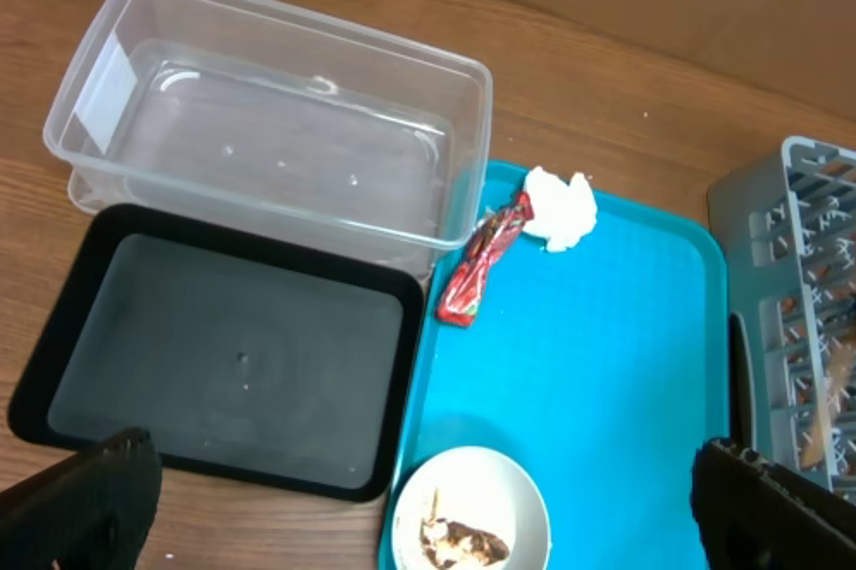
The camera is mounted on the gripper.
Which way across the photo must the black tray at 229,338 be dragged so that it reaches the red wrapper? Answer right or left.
right

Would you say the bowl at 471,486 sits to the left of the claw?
No

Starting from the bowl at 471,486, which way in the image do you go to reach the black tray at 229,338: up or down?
up

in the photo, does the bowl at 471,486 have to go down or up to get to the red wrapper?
up

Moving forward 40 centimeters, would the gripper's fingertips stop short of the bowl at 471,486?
No

